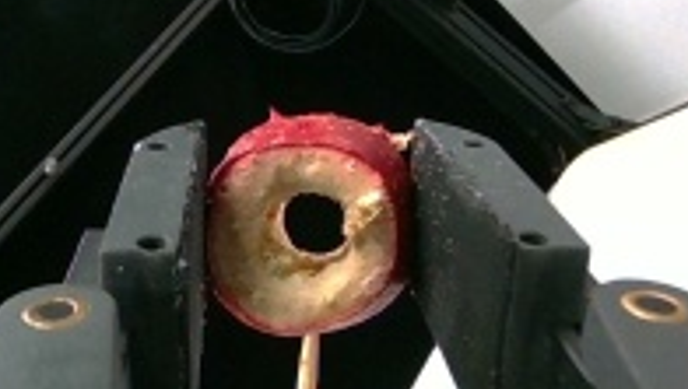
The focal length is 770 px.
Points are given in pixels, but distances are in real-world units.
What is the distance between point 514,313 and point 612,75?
1.846 m

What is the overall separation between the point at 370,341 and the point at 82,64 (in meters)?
0.729

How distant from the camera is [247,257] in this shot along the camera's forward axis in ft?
0.340

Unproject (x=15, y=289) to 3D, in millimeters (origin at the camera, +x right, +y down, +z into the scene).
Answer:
(-531, 154, 1190)

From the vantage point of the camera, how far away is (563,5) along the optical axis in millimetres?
1752

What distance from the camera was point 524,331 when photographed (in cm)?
7.8

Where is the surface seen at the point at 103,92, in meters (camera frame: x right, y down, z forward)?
(-0.435, -0.184, 1.328)

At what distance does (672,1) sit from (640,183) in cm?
125.8

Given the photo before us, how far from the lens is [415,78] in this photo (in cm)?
162.8

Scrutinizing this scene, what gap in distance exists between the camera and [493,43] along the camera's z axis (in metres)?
1.566

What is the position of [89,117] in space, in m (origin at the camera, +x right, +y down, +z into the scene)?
(-0.443, -0.134, 1.277)

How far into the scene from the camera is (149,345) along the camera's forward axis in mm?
75

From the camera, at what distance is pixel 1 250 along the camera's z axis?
117.4cm

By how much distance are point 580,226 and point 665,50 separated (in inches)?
51.75

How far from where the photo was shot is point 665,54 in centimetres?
169.4

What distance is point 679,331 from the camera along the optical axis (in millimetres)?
69

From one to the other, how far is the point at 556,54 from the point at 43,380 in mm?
1896
